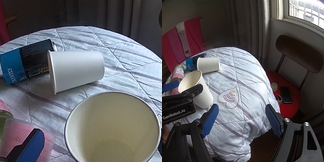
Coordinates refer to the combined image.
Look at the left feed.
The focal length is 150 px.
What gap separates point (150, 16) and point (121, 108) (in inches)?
30.99

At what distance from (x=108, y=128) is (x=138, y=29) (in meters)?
0.836

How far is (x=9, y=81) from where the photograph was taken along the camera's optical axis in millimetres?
259

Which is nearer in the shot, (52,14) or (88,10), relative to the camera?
(88,10)

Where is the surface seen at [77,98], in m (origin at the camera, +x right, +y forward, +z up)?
(-0.007, 0.237, -0.029)

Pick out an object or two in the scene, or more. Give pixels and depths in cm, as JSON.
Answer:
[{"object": "bench", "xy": [126, 55], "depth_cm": 31.7}]

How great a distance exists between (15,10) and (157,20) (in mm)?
1147

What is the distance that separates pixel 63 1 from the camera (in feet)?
3.568

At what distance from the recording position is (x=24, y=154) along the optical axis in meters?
0.082

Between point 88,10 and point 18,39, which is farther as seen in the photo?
point 88,10

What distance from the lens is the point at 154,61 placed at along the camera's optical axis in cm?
30.4

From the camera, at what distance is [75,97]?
241mm

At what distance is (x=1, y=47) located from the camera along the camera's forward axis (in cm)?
41.4

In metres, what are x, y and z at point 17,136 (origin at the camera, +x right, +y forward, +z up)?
(-0.068, 0.137, -0.056)

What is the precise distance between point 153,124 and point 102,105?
5.0 cm

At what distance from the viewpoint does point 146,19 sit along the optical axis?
749 millimetres

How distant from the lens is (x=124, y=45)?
1.168 ft

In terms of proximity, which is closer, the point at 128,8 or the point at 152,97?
the point at 152,97
